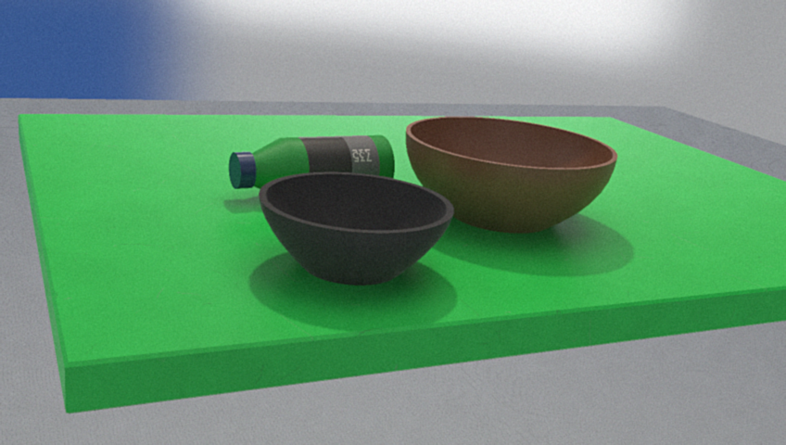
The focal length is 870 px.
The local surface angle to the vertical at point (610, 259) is 90°.
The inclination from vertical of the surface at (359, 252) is 28°.
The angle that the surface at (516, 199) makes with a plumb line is 26°.
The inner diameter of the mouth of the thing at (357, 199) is 12.2 centimetres.
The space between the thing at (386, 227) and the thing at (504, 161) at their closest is 3.9 centimetres.
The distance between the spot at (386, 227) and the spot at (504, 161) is 21.0 centimetres.
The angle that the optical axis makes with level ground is 19°.
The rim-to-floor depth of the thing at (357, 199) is 4.1 centimetres.
